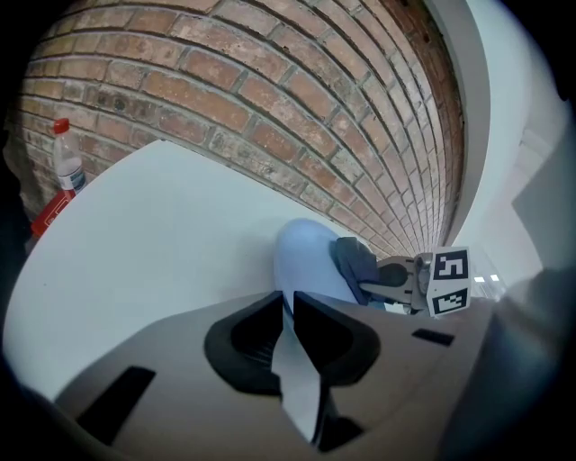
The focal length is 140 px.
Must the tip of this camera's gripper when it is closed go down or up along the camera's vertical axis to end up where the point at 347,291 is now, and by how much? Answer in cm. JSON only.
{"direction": "down", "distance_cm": 6.5}

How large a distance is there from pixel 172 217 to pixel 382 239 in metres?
0.85

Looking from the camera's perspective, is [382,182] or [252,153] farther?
[382,182]

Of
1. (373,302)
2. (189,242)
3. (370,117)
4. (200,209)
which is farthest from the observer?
(370,117)

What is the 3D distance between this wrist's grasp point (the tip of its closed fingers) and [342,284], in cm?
16.3

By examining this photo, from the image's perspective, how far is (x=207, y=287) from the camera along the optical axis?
0.12 metres

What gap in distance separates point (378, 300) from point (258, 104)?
421 millimetres

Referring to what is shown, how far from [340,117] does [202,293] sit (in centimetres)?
38.7

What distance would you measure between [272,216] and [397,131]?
0.41m

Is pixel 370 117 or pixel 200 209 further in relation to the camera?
pixel 370 117

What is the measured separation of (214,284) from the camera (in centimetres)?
13.2

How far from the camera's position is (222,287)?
13.6cm

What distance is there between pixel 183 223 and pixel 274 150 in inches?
9.05

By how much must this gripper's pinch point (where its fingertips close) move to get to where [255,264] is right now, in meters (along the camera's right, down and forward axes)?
(-0.050, -0.002, 0.075)

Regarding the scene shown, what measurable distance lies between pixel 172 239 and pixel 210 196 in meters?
0.09

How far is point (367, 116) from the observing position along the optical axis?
239mm

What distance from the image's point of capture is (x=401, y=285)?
177 mm

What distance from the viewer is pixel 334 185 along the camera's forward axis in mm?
367

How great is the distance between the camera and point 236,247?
7.12 inches

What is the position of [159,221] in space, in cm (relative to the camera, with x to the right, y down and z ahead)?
(-14.5, -0.6, 12.5)

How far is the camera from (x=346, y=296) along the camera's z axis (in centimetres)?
21.8

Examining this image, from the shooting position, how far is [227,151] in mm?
253

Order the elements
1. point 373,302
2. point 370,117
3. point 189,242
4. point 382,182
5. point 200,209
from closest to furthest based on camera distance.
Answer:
point 189,242 → point 200,209 → point 373,302 → point 370,117 → point 382,182

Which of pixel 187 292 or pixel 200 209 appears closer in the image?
pixel 187 292

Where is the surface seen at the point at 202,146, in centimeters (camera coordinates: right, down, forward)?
(-17.1, -16.6, 23.1)

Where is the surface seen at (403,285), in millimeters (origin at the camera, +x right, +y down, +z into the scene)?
(195, 97, 175)

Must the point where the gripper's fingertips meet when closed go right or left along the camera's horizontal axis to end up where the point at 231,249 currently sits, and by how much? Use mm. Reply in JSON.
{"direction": "left", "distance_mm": 79}
